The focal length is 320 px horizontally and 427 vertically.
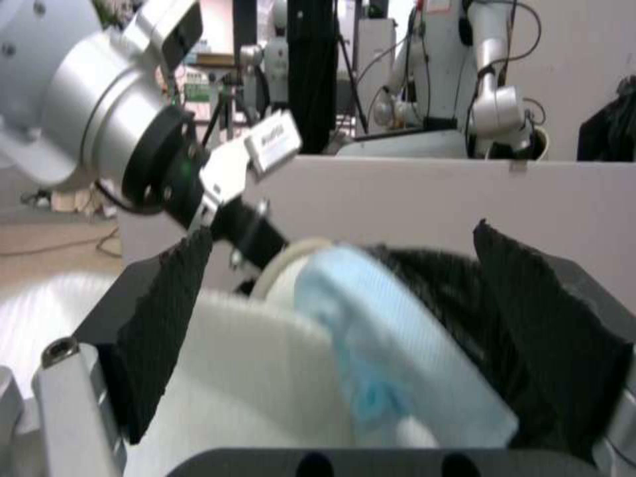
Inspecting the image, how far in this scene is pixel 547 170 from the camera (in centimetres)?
77.2

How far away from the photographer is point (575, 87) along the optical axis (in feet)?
5.032

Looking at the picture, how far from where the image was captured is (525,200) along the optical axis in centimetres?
78.3

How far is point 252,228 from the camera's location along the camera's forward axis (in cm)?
25.5

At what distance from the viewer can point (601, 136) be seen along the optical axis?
130.8 cm

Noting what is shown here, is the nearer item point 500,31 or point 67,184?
point 67,184

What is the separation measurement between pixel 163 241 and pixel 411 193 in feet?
1.827

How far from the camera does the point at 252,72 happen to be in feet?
8.552

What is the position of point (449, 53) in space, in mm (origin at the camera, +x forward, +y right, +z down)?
(1084, 441, -469)

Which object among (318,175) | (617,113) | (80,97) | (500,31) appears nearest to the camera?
(80,97)

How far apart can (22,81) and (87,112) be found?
1.61 inches

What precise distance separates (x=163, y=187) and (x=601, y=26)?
6.280 feet

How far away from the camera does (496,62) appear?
34.54 inches

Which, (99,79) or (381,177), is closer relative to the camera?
(99,79)

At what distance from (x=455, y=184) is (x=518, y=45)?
5.138 feet

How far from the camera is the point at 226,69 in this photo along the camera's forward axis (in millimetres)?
2840

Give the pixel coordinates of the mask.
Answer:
[397, 357]

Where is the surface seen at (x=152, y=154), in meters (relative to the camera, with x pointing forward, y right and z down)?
(0.233, -0.121, -0.046)
